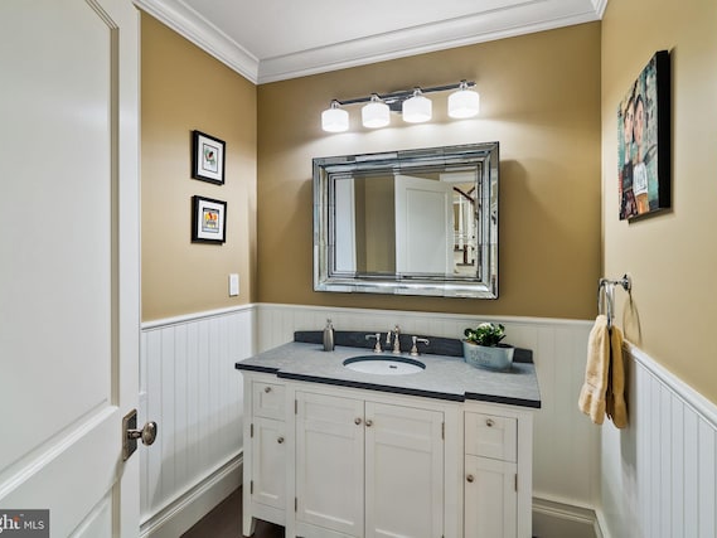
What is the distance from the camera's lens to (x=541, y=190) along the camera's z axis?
1.88 metres

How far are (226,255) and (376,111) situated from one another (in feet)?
3.78

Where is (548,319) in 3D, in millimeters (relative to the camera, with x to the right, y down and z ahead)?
(932, 246, 1879)

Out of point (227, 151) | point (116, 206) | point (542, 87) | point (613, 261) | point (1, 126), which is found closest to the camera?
point (1, 126)

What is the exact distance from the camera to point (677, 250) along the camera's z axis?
3.15ft

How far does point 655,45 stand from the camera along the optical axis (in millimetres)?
1082

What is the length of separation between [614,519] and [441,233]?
1426 millimetres

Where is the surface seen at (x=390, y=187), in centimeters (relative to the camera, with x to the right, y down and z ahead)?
(18, -46, 219)

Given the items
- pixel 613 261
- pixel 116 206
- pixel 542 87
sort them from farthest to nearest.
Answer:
pixel 542 87 > pixel 613 261 > pixel 116 206

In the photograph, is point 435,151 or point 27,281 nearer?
point 27,281

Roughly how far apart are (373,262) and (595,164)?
1.20m

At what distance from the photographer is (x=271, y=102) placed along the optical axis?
8.09ft

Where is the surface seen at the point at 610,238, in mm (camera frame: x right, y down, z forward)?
(1073, -129, 1630)

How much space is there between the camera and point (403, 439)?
5.14 ft

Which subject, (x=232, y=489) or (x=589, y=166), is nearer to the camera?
(x=589, y=166)

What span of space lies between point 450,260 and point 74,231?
1.68 meters

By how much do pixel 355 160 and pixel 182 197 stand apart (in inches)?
37.1

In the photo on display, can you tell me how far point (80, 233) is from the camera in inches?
27.6

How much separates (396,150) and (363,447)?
1522 millimetres

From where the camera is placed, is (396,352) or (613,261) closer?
(613,261)

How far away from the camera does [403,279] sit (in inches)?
85.1

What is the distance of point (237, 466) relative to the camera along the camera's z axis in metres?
2.30

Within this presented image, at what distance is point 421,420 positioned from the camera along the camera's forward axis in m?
1.54
